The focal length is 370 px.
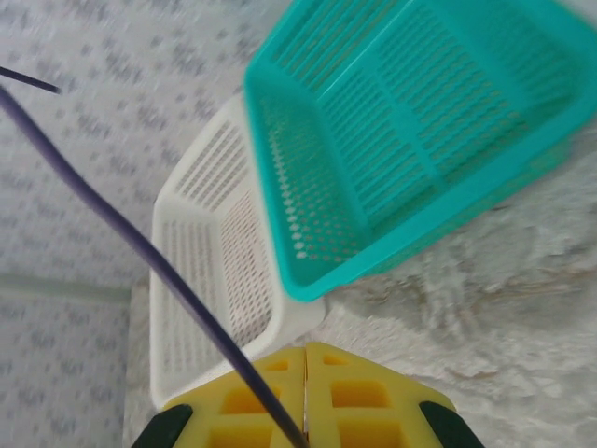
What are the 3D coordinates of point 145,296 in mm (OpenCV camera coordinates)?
(-350, 163, 825)

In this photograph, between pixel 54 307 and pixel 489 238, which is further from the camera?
pixel 54 307

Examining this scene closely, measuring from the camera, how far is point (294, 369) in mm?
77

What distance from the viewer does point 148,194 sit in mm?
690

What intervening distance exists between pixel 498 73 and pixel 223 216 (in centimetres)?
45.6

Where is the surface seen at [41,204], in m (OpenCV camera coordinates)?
(-0.469, -0.036, 0.655)

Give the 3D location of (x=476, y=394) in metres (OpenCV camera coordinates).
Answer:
(0.136, 0.131, 0.277)

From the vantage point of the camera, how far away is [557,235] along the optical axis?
0.867 feet

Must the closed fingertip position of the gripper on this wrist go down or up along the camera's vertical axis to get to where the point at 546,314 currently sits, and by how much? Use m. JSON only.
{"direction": "down", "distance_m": 0.028}

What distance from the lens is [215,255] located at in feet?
1.989

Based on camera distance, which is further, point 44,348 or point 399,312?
point 44,348

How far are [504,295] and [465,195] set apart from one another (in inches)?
4.52

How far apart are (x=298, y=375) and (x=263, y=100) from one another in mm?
439

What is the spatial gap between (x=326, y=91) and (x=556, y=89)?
0.314m

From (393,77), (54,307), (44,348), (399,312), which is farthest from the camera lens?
(54,307)

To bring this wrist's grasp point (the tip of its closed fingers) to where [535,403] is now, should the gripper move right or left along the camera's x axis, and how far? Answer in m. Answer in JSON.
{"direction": "right", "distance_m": 0.162}

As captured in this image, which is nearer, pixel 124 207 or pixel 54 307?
pixel 124 207

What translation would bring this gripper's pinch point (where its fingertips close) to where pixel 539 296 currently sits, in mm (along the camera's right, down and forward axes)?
(173, 17, 169)

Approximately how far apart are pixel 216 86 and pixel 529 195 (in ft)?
1.428

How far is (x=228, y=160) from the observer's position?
22.34 inches

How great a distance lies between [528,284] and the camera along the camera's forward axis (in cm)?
27.0

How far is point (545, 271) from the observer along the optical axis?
0.264 metres

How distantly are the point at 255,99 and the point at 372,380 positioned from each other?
1.427 feet

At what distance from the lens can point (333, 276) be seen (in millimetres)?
275

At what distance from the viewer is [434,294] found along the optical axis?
323mm

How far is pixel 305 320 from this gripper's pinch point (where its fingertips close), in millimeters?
285

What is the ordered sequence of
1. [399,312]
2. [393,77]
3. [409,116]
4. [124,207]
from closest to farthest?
[399,312], [409,116], [393,77], [124,207]
